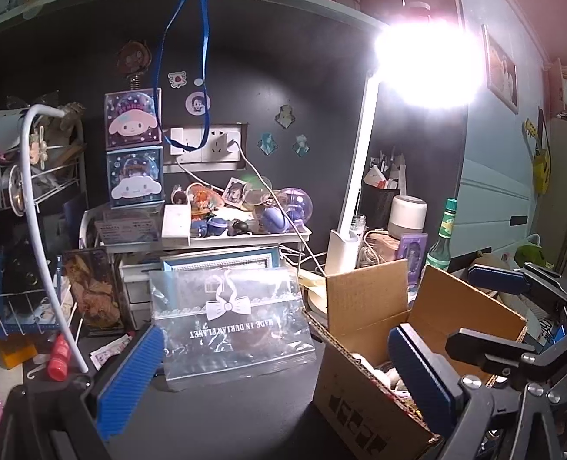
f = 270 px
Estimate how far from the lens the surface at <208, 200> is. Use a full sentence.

Along the camera's viewing axis, the surface at <208, 200> is 17.3 inches out.

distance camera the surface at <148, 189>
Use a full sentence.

Along the camera's viewing axis, the surface at <148, 189> is 13.8 inches out.

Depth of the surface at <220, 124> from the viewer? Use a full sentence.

The surface at <220, 124> is at a depth of 20.2 inches.

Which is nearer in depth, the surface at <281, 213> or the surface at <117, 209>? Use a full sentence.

Between the surface at <281, 213> and the surface at <117, 209>, the one closer to the camera is the surface at <117, 209>.

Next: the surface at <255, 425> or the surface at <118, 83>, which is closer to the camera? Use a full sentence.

Comparing the surface at <255, 425> with the surface at <118, 83>, the nearer to the camera is the surface at <255, 425>.

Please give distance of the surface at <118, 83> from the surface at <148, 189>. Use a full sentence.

A string stretched from the surface at <118, 83> to the surface at <148, 189> would measure 9.9 inches.

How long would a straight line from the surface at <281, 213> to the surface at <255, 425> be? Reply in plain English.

Straight-line distance, the surface at <281, 213> to the surface at <255, 425>: 12.3 inches.

